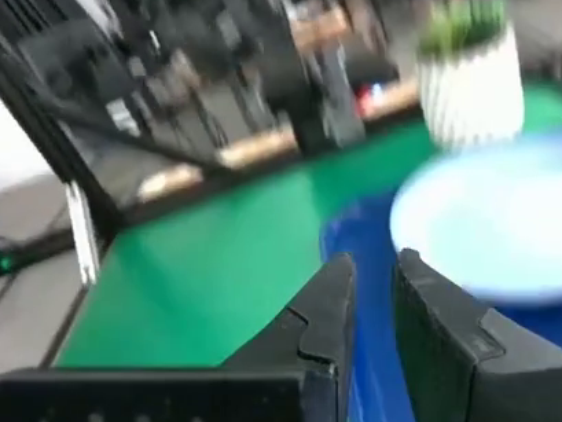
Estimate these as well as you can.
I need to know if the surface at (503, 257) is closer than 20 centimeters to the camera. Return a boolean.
false
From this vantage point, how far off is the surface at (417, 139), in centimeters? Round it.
about 64 centimeters
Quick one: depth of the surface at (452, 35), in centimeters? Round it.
about 50 centimeters
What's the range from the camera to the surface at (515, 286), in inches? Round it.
about 14 inches
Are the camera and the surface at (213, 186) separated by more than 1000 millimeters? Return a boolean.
false
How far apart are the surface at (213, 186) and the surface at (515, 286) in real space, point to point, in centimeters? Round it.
about 51 centimeters
